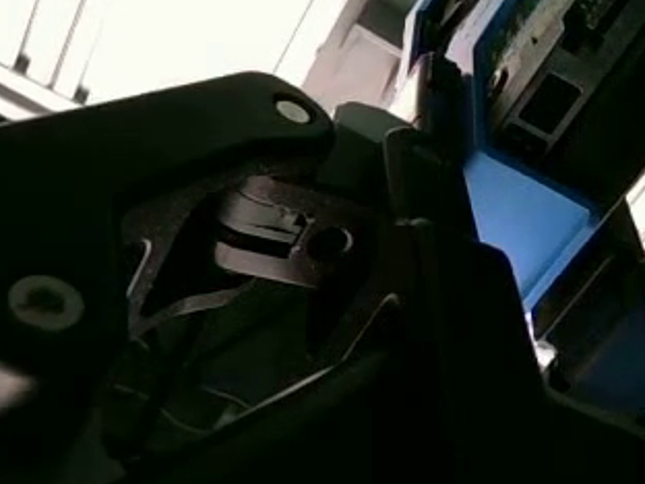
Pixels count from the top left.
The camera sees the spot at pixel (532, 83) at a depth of 0.124 m.
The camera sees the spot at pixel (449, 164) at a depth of 0.118 m.
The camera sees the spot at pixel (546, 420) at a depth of 0.079 m.
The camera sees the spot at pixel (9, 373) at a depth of 0.068 m.
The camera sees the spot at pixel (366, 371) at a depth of 0.085 m.
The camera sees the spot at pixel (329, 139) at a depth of 0.113 m.
